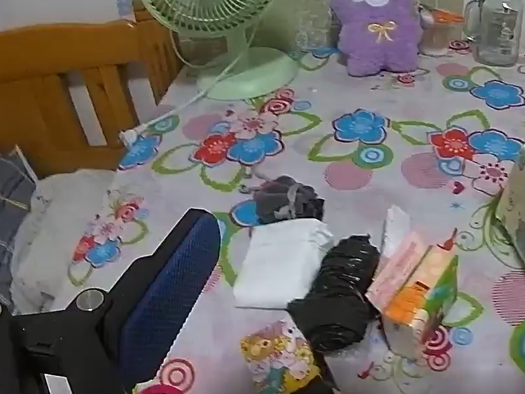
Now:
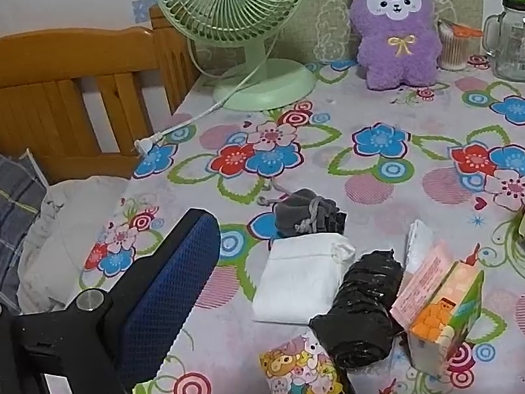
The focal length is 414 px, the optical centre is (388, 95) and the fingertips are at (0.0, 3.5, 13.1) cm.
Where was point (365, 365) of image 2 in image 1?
[341, 348]
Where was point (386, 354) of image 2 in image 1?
[361, 337]
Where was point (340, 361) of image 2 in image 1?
[317, 344]
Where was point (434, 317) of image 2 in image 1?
[408, 300]
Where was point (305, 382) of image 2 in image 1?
[283, 365]
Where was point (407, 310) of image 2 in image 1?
[382, 294]
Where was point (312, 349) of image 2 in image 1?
[290, 333]
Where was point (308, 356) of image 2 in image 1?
[286, 340]
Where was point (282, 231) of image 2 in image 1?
[263, 218]
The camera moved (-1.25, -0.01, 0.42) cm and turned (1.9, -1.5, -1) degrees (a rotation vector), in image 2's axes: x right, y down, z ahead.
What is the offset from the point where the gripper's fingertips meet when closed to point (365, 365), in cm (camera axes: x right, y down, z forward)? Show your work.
In image 1: (341, 348)
Lens distortion: too large to triangulate
Depth by eye ~ 23.3 cm
Right of the camera ~ -1.5 cm
Down from the camera ~ 18.0 cm
From the fingertips = (right, down, depth) - fingertips = (-1.5, 18.0, 23.3) - (0.0, 3.5, 13.1) = (-1.5, 14.5, 10.2) cm
Would the fingertips close on that exact spot? no
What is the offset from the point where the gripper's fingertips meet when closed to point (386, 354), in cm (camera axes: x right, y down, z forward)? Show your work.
In image 1: (361, 337)
Lens distortion: too large to triangulate
Depth by eye ~ 22.5 cm
Right of the camera ~ -0.1 cm
Down from the camera ~ 16.4 cm
From the fingertips = (right, down, depth) - fingertips = (-0.1, 16.4, 22.5) - (0.0, 3.5, 13.1) = (-0.1, 12.9, 9.4) cm
Would the fingertips close on that exact spot? no
